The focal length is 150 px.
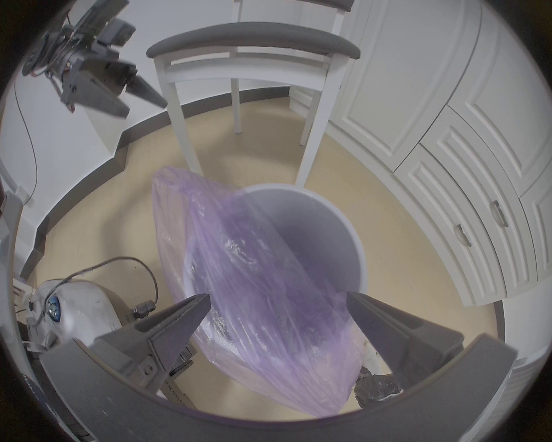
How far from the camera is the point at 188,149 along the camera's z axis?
0.36m

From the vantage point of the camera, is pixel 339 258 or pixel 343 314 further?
pixel 339 258

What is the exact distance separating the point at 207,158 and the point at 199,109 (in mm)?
533

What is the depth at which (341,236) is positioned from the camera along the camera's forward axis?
205 millimetres

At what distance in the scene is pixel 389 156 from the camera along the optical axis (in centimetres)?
51.7

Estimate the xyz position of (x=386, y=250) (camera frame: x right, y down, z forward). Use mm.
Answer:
(398, 103, 454)

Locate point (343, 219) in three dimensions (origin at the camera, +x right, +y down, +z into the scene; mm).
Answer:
(97, -3, 202)

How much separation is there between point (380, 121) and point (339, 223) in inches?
23.69

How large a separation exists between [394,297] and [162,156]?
3.605 feet

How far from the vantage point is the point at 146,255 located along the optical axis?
1.192 feet

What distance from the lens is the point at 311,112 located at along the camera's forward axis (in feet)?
1.71

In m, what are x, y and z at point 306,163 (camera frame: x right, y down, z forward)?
(0.072, -0.135, 0.335)

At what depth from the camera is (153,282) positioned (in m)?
0.33

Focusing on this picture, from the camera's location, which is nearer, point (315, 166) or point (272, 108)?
point (315, 166)

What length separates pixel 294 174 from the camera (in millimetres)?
570

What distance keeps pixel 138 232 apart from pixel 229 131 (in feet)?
2.04

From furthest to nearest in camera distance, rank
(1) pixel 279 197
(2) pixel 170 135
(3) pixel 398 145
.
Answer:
(2) pixel 170 135 → (3) pixel 398 145 → (1) pixel 279 197

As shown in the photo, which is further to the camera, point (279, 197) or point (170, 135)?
point (170, 135)

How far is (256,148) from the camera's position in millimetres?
628

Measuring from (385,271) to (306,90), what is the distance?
3.241ft

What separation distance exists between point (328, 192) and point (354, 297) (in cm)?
51.2

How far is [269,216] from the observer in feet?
0.81

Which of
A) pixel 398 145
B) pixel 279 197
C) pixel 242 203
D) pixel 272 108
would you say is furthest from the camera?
pixel 272 108
